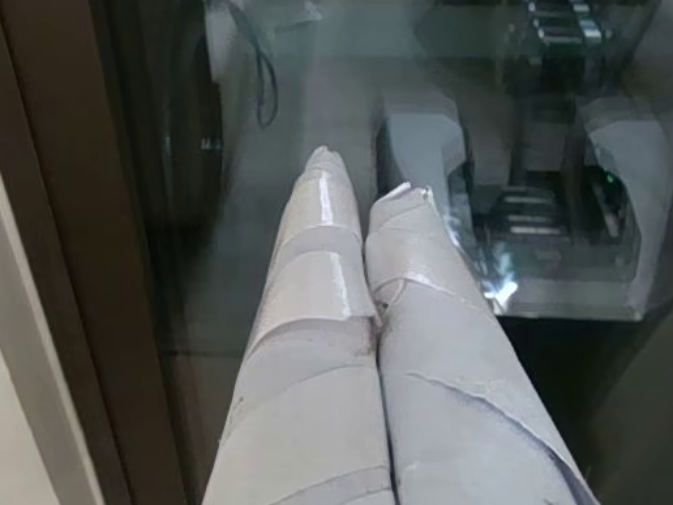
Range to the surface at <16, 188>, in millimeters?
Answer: Approximately 662 millimeters.
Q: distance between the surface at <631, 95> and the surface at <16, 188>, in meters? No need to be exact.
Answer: Approximately 0.49 meters.
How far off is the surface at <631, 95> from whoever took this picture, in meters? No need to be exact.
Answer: Approximately 0.69 meters.
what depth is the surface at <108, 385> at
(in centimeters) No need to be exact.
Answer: Approximately 84 centimeters.
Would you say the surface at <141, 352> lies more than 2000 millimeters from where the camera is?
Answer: No.
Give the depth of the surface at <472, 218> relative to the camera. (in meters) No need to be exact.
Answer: Approximately 0.76 meters.
